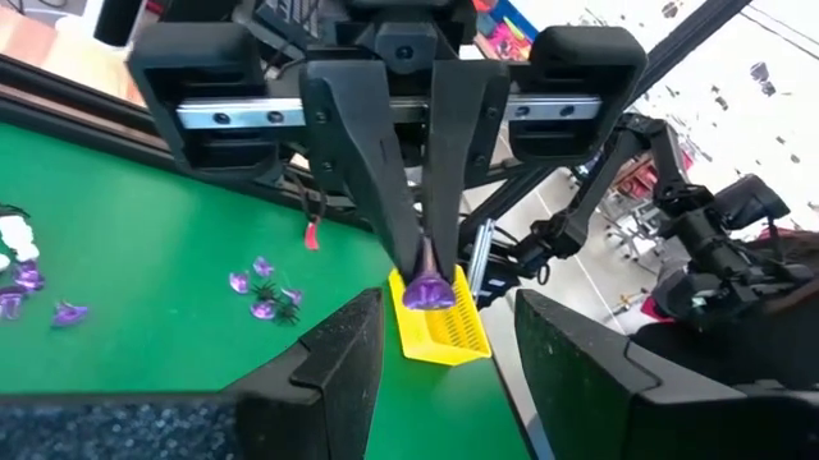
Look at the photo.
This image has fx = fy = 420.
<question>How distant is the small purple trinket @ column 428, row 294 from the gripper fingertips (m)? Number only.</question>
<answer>0.009</answer>
